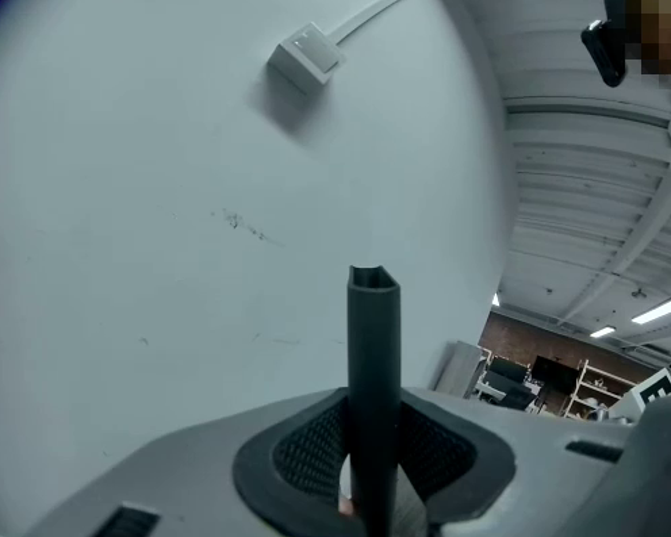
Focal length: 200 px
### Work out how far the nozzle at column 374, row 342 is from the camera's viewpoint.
76 millimeters

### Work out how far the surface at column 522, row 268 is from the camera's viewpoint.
2787 millimeters

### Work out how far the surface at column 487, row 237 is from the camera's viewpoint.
1020 millimeters

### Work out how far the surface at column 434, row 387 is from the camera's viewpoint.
917 millimeters

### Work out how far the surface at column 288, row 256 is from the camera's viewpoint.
333 millimeters

